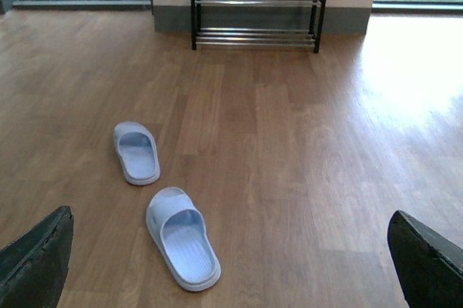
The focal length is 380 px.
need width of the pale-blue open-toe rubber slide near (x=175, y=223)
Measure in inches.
3.8 inches
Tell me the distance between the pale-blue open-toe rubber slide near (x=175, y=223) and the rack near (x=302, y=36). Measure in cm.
124.0 centimetres
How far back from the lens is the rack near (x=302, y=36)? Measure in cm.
170.7 centimetres
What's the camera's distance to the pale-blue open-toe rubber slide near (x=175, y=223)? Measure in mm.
760 millimetres
